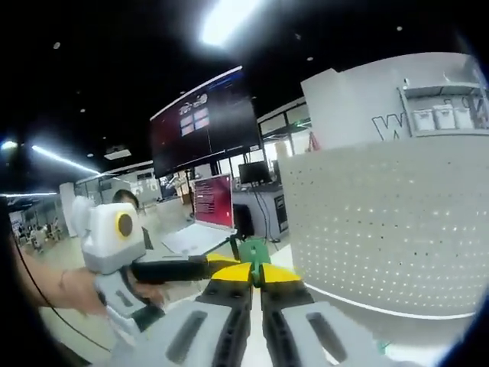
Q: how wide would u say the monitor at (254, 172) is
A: Maybe 36 centimetres.
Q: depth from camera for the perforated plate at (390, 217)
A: The camera is 20 centimetres from the perforated plate at (390, 217).
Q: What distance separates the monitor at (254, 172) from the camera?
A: Roughly 303 centimetres.
